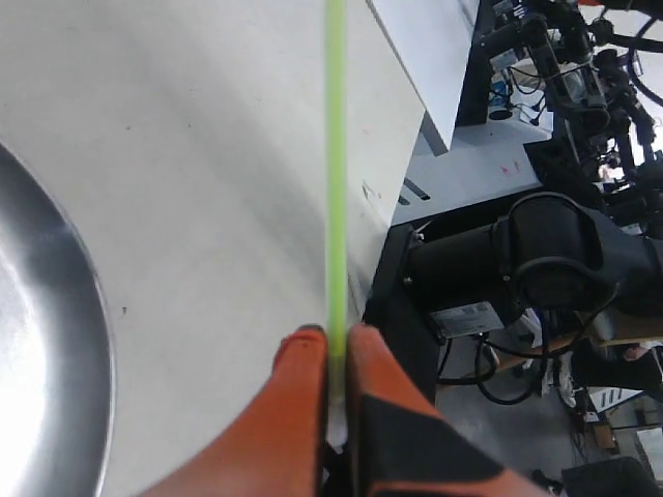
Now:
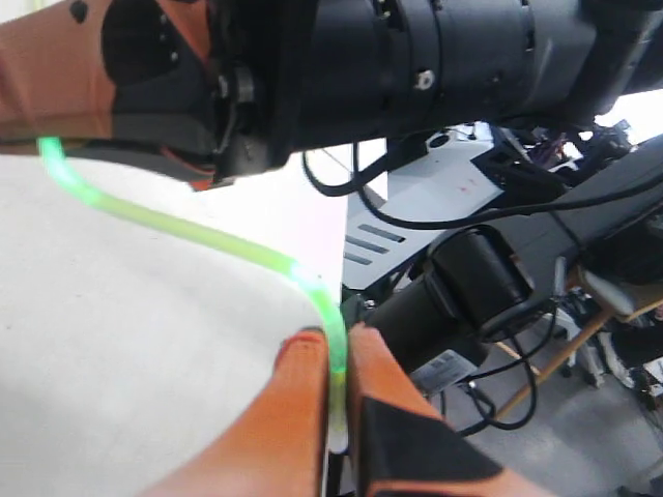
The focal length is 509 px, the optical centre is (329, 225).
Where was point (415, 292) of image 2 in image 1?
[476, 238]
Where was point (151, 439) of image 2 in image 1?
[223, 275]
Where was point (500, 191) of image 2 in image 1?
[540, 183]
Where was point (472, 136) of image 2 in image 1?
[535, 121]
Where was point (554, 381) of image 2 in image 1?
[505, 376]
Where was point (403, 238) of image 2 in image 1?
[429, 196]
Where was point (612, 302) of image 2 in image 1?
[597, 324]
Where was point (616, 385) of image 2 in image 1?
[557, 400]
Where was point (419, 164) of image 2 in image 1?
[473, 130]
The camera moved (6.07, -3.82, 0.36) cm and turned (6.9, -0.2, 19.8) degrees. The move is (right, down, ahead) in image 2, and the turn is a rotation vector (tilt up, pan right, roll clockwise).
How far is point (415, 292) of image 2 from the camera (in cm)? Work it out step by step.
Same point in image 1: (476, 238)
Lens distortion: small
Without the rotation = (476, 238) rotated by (-6.9, 0.2, -19.8) degrees = (485, 247)
Shift in x = 485 − 415 = 70 px
Pixels from centre = 485 − 329 = 156 px
Depth = (focal length × move right − pixels from centre × move ahead) / shift = (509 × 6.07 − 156 × 0.36) / 70 = (3089.63 − 56.16) / 70 = 3033.47 / 70 = 43.3 cm
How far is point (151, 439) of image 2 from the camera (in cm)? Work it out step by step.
Same point in image 1: (223, 275)
Lens distortion: small
Without the rotation = (223, 275) rotated by (-6.9, 0.2, -19.8) degrees = (257, 370)
Shift in x = 257 − 151 = 106 px
Pixels from centre = 257 − 329 = -72 px
Depth = (focal length × move right − pixels from centre × move ahead) / shift = (509 × 6.07 − (-72) × 0.36) / 106 = (3089.63 − (-25.92)) / 106 = 3115.55 / 106 = 29.4 cm
